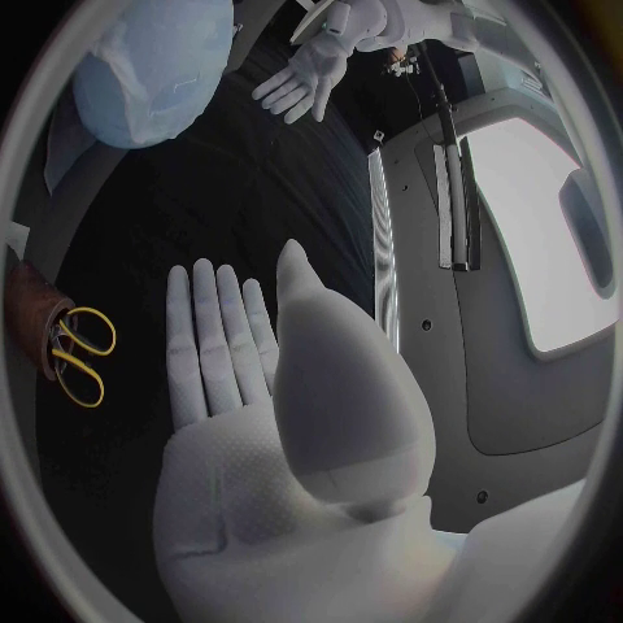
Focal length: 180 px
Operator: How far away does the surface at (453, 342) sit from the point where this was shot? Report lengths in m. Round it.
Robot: 1.0
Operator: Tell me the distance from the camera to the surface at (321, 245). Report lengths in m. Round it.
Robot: 1.1
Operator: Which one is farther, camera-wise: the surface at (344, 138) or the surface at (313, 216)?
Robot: surface at (344, 138)
